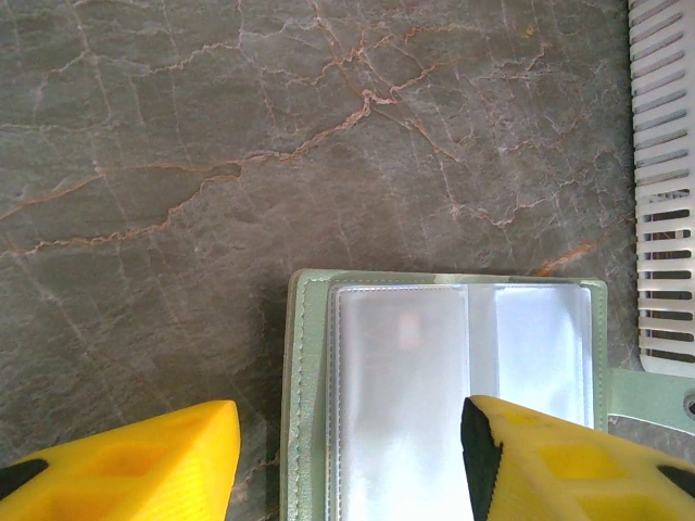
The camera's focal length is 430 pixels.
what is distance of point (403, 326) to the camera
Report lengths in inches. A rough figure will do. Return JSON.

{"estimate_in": 5}

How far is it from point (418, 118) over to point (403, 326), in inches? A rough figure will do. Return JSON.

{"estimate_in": 3}

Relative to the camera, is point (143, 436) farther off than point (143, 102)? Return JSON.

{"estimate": false}

